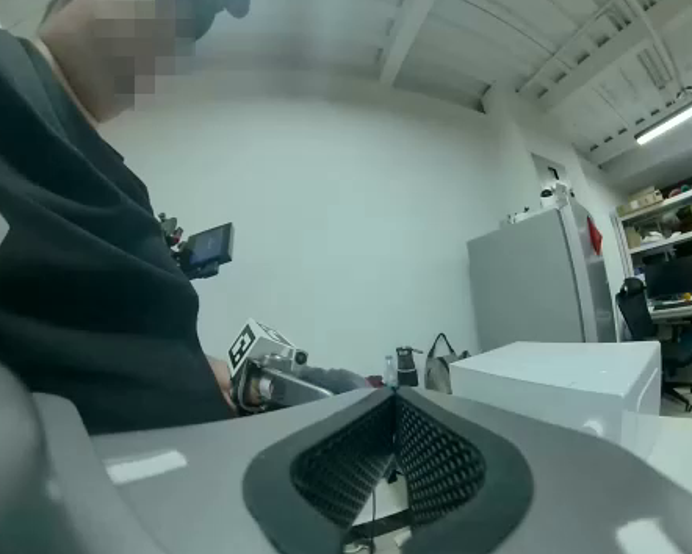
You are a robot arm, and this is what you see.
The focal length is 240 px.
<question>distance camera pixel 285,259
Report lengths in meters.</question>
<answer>1.031 m</answer>
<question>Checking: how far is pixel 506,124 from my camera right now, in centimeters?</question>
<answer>123.9 cm</answer>
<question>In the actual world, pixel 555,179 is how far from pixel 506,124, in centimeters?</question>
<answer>52.1 cm</answer>
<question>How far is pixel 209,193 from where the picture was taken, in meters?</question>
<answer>1.038 m</answer>
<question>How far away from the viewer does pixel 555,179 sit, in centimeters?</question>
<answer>112.9 cm</answer>
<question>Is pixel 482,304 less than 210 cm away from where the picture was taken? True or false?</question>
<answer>True</answer>
